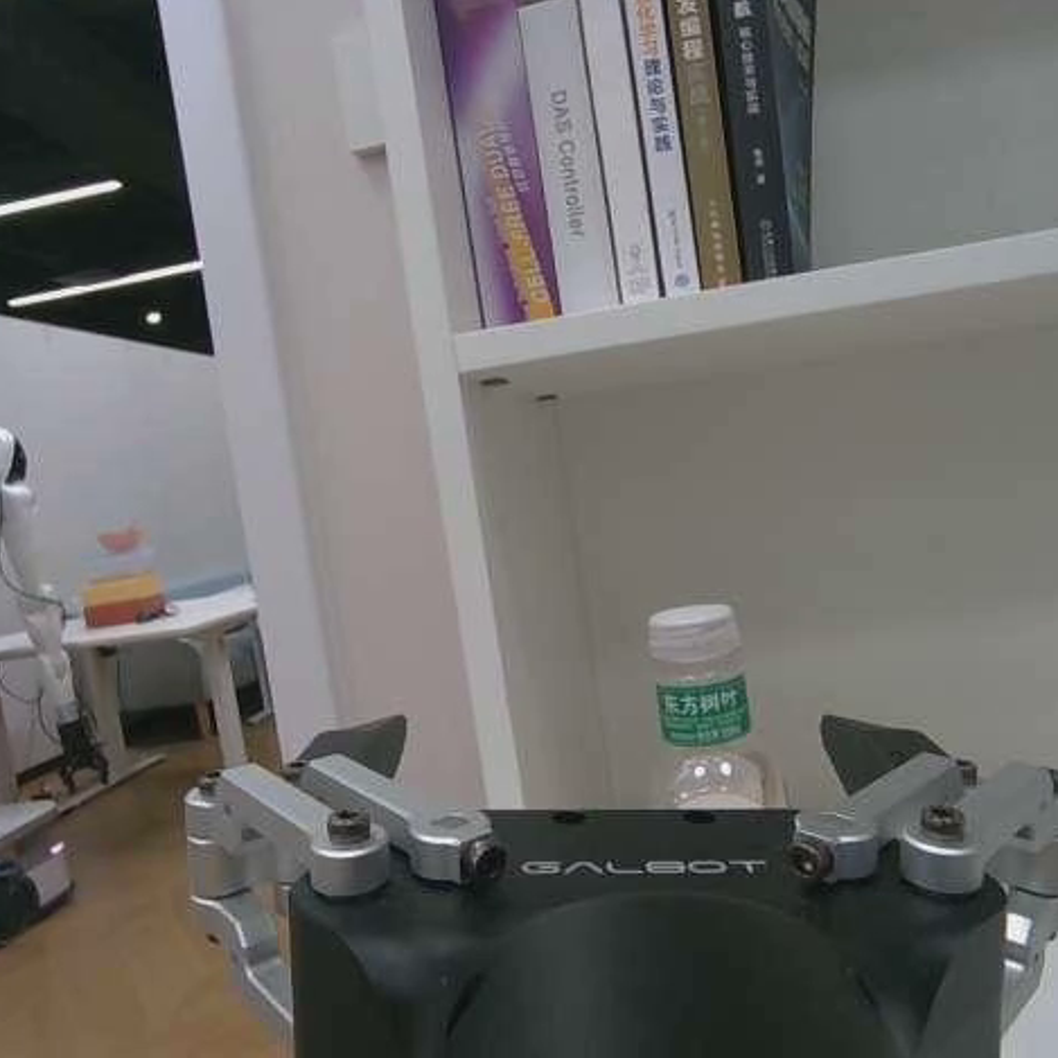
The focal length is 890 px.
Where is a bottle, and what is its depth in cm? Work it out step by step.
Location: (704, 707)
Edge pixels: (660, 714), (747, 703)
Size in pixels = sqrt((747 - 660)^2 + (714 - 703)^2) = 88 px
Physical size: about 3.9 cm
Depth = focal length * physical size / size in pixels = 890 * 3.9 / 88 = 39.4 cm
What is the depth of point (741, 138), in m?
0.435
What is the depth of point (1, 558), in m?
2.555
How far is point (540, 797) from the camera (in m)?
0.456
